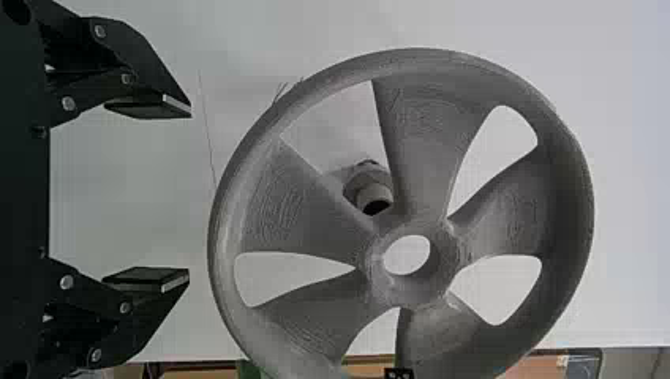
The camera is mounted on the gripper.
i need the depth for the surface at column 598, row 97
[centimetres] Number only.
40.8
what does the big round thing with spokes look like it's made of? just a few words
grey plastic, maybe 3d printed
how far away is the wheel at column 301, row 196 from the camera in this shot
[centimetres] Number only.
23.6
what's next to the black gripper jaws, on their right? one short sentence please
a big grey wheel is to the right of the gripper jaws.
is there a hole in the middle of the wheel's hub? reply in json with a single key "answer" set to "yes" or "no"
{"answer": "yes"}
